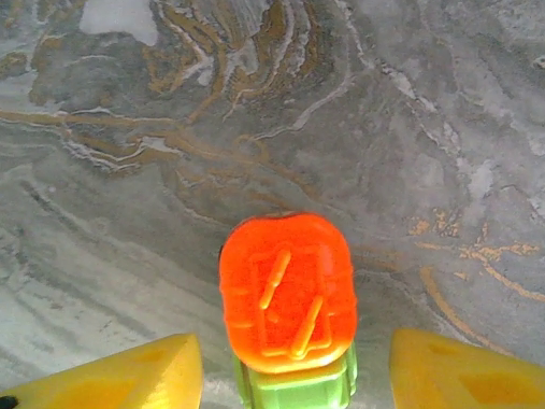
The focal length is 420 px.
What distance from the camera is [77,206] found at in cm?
11.7

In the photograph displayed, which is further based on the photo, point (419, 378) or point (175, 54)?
point (175, 54)

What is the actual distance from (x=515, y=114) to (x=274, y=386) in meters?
0.087

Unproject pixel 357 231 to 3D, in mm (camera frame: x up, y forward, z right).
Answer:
(-7, 110, 22)

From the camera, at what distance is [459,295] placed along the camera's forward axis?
0.355ft

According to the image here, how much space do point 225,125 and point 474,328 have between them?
0.085 meters

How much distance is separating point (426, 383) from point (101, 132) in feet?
0.322

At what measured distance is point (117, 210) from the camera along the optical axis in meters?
0.116

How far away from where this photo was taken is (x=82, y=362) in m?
0.120

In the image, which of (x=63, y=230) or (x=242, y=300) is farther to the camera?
(x=63, y=230)

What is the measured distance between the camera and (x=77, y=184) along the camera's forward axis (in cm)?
11.6

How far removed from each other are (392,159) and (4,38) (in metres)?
0.110

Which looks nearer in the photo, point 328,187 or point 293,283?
point 293,283

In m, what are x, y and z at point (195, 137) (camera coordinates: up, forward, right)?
(0.018, 0.112, -0.020)

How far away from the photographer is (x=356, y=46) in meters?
0.106

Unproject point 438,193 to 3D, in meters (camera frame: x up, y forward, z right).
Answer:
(0.003, 0.107, 0.043)

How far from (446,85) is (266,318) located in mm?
74

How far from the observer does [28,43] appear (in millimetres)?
115

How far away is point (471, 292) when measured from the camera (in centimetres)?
10.8

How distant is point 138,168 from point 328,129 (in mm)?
52

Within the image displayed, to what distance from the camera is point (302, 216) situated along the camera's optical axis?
7.9 centimetres
